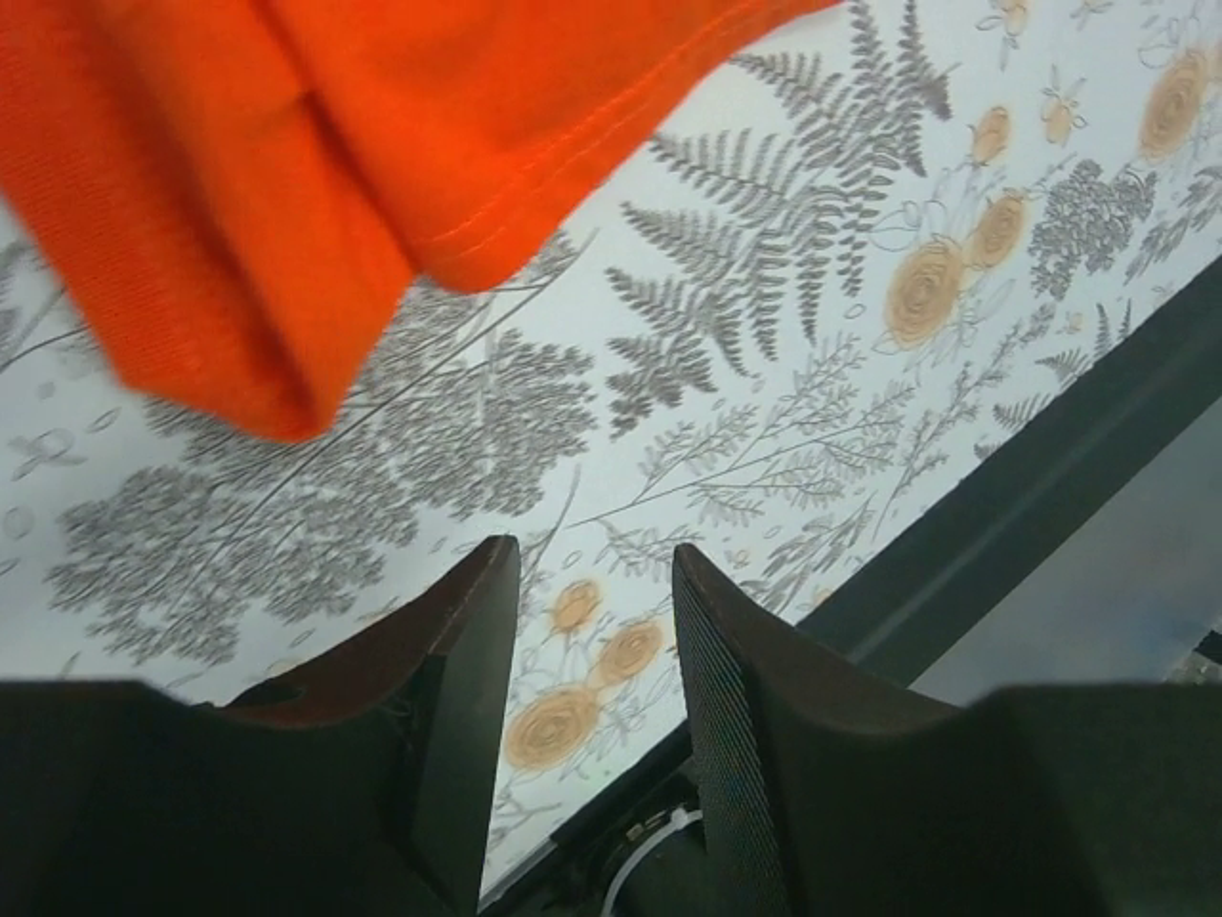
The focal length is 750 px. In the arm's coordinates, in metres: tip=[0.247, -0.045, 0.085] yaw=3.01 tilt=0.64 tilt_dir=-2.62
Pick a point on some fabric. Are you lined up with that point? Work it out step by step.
Fabric: at (235, 172)
Spot straight below the gripper: (455, 419)
Error right in the image ~ -0.045 m
Error up in the image ~ 0.070 m
Image right, in the arm's axes = (cos(yaw), sin(yaw)) = (cos(3.01), sin(3.01)) = (-0.991, 0.131)
Image up, in the arm's axes = (-sin(yaw), cos(yaw)) = (-0.131, -0.991)
Move = error right * image right + error up * image up = -0.045 * (-0.991, 0.131) + 0.070 * (-0.131, -0.991) = (0.035, -0.075) m
Goal = tip + move = (0.247, -0.045) + (0.035, -0.075) = (0.282, -0.120) m
Distance to move = sqrt(0.035**2 + (-0.075)**2) = 0.083 m
Lined up (within 0.02 m)? 0.083 >= 0.02, so no
